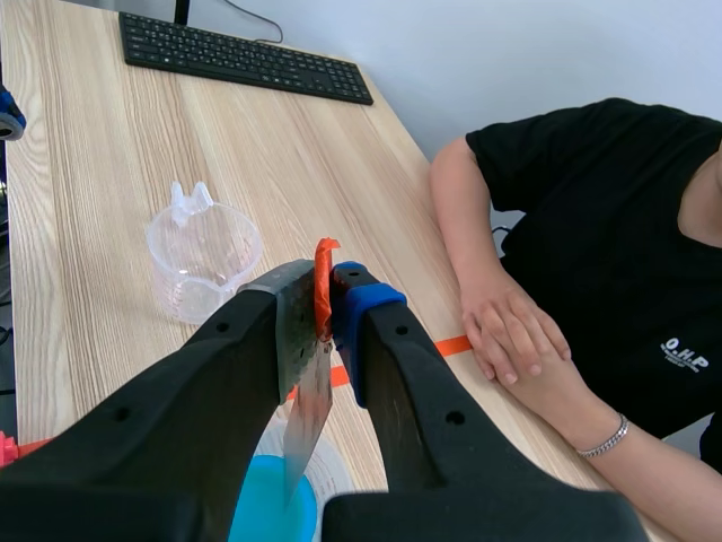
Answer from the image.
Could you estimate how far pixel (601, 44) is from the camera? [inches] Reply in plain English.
Measured from the camera, pixel (601, 44) is 28.9 inches away.

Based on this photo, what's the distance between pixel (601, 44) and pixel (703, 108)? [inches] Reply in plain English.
The direct distance between pixel (601, 44) and pixel (703, 108) works out to 8.0 inches.

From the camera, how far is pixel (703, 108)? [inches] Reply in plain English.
Seen from the camera, pixel (703, 108) lies at a depth of 28.9 inches.

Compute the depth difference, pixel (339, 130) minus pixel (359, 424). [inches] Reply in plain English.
Behind pixel (359, 424), at a greater camera distance, sits pixel (339, 130), by 12.2 inches.

